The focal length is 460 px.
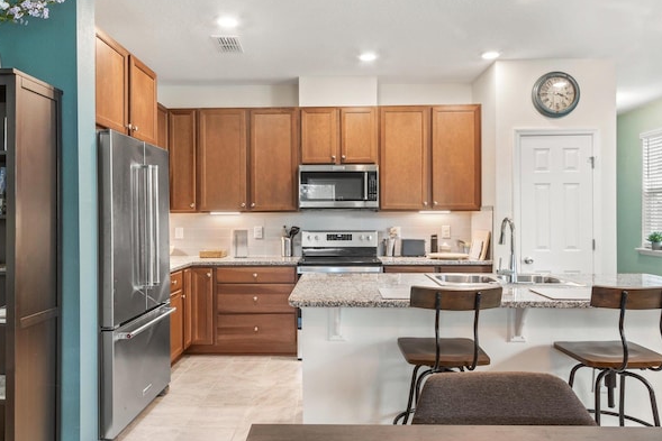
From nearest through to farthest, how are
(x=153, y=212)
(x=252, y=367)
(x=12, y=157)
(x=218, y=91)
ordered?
(x=12, y=157)
(x=153, y=212)
(x=252, y=367)
(x=218, y=91)

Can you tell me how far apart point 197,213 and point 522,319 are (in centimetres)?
342

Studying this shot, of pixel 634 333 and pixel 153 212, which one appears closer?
pixel 634 333

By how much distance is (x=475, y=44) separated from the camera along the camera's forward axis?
12.2ft

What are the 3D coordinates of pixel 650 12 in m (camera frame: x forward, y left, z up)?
(3.17, -2.16, 1.41)

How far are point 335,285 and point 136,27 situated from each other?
2379 millimetres

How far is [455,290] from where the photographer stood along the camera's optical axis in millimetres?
2050

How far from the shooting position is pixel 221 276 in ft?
13.9

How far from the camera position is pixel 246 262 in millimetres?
4232

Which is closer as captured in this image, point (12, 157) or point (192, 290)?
point (12, 157)

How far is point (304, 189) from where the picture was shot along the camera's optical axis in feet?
14.5

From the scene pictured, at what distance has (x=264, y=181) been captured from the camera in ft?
14.8

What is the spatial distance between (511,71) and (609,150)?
1092 mm

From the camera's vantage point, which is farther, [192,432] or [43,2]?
[192,432]

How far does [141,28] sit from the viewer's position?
334 centimetres

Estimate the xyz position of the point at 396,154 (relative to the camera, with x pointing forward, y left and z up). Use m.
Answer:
(4.50, -0.63, 0.64)

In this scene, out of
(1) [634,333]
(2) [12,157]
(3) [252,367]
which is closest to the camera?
(2) [12,157]

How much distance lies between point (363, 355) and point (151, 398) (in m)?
1.53

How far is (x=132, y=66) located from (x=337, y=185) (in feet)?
6.91

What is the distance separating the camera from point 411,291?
6.89 feet

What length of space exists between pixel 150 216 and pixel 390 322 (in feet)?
5.36

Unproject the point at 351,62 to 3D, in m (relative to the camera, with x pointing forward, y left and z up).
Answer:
(4.12, -0.18, 1.41)

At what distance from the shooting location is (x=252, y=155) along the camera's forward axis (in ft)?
14.8
